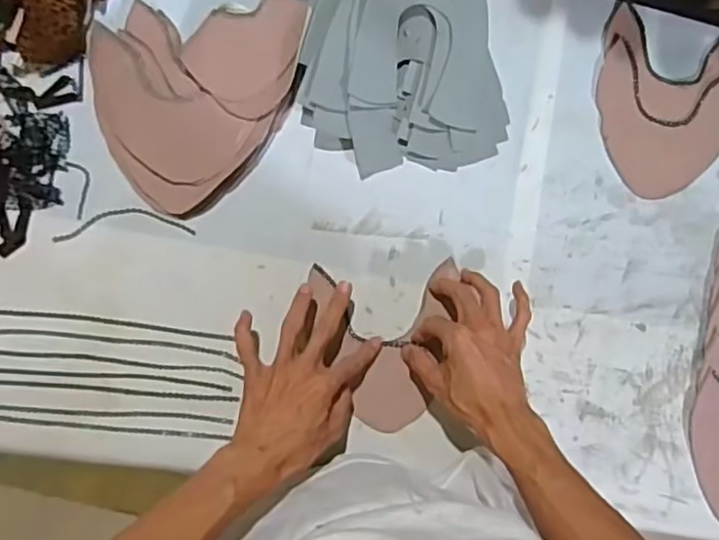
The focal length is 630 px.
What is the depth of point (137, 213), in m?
0.63
